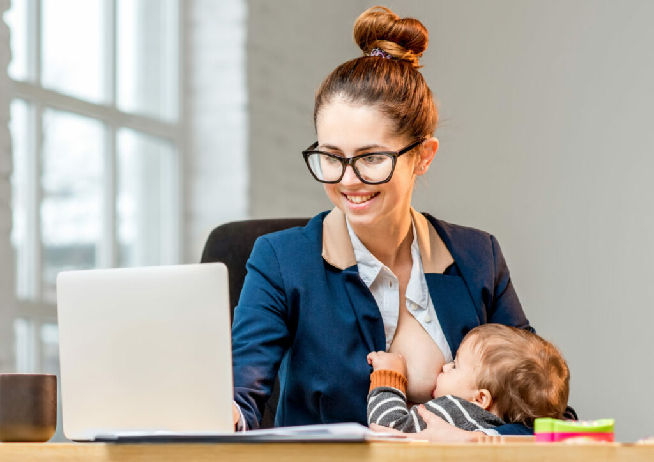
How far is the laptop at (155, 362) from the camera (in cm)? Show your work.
Opposite edges: (58, 349), (231, 349)
Actual span ≈ 20.6 cm
Span in the image = 231 - 58 = 173 px
Focal length ≈ 1820 px
Distance = focal length * actual span / span in the image = 1820 * 20.6 / 173 = 216.7 cm
